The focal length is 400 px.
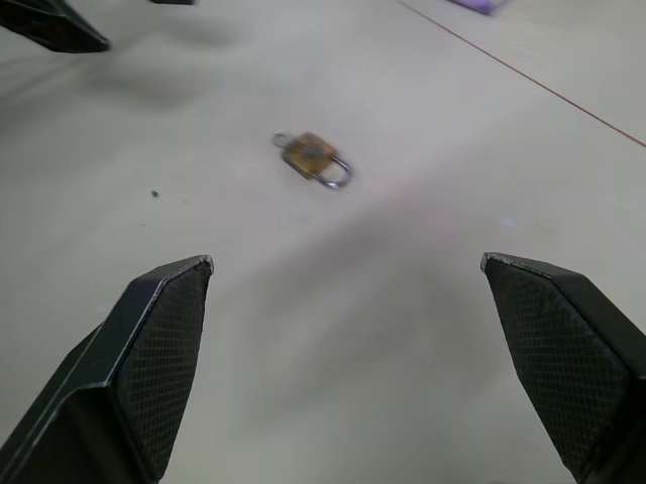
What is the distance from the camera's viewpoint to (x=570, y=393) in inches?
2.71

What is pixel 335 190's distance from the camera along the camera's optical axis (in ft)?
0.697

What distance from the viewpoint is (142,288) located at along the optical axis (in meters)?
0.073

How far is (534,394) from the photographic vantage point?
80 millimetres

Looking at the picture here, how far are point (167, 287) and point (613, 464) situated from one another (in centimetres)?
7.9

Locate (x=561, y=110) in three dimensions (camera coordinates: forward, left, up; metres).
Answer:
(0.231, -0.143, 0.076)

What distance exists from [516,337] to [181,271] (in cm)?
7.4

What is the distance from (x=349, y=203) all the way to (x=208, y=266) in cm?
11.8

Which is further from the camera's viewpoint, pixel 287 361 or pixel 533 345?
pixel 287 361

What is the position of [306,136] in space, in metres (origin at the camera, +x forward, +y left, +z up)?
(0.234, 0.007, 0.061)

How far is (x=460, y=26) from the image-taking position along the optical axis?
0.278 m

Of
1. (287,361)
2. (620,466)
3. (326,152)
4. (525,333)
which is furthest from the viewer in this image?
(326,152)

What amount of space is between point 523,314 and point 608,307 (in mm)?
19

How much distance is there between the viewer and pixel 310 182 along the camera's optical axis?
0.714 ft

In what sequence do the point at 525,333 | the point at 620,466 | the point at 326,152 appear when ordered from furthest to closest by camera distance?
the point at 326,152
the point at 525,333
the point at 620,466

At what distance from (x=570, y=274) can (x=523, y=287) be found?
11 millimetres

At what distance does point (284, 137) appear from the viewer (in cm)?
23.7

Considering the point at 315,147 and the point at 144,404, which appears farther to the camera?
the point at 315,147

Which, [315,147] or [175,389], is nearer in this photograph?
[175,389]

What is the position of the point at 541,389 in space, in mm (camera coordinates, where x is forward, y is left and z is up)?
(78, -44, -29)

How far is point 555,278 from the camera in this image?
7.5 centimetres

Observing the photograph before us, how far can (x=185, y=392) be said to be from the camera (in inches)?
3.22

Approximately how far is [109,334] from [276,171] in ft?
0.555
